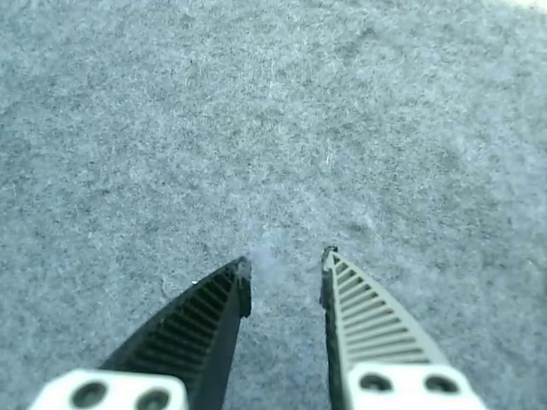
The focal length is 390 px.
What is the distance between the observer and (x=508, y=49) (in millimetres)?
165

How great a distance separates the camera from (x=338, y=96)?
6.71 inches

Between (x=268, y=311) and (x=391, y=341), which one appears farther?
(x=268, y=311)

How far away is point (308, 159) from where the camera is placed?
167 mm

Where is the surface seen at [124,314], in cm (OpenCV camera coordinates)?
(-6.3, 4.6, 16.4)

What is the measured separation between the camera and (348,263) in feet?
0.403

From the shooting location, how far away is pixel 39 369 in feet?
0.537

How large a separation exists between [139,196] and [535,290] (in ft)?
0.542

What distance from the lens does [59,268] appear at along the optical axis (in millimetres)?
172

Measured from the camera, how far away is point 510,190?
15.3cm

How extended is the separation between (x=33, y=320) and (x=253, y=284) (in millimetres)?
98

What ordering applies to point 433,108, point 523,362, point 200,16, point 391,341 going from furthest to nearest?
point 200,16 > point 433,108 > point 523,362 > point 391,341

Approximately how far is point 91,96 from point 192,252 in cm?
9.3

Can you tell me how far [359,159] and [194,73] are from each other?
8.8 centimetres

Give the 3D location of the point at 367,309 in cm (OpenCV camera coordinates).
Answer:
(2.5, 2.7, 10.2)

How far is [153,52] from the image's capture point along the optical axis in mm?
189

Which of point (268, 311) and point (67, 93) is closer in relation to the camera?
point (268, 311)

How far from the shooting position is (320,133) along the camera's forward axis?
0.552ft

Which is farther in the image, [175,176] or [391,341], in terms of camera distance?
[175,176]

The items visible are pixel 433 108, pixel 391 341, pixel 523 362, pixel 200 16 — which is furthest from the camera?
pixel 200 16

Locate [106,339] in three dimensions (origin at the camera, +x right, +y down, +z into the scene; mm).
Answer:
(-71, 56, 163)

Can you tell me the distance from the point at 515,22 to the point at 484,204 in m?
0.084

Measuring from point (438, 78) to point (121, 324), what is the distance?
0.170m
